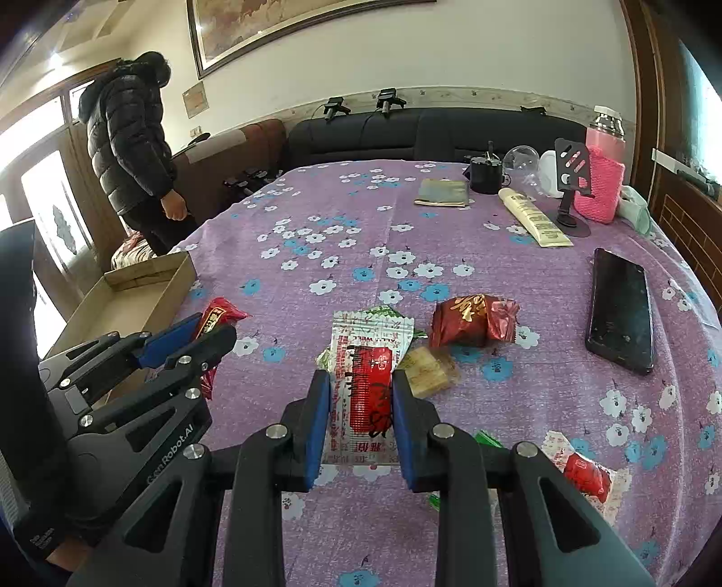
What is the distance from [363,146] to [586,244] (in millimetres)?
1335

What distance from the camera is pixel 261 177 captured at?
1.358m

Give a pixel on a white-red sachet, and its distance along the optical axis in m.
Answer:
(368,375), 0.116 m

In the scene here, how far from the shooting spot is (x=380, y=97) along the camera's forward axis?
122.8cm

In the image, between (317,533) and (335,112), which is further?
(335,112)

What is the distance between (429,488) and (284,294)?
24.1 centimetres

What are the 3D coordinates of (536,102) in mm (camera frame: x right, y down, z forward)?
(963, -1107, 977)

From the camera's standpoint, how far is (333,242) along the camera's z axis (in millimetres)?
335

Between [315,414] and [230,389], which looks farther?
[230,389]

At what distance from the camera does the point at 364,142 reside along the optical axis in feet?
4.272

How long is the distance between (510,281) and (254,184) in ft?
4.754

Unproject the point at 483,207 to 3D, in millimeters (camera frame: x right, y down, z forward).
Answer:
(182, -143, 363)

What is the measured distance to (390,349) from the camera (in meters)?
0.123

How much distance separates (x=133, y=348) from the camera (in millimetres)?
119

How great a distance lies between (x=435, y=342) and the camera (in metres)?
0.189

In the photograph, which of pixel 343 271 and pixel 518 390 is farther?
pixel 343 271

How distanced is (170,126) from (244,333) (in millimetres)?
3066

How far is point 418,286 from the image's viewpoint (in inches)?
9.93
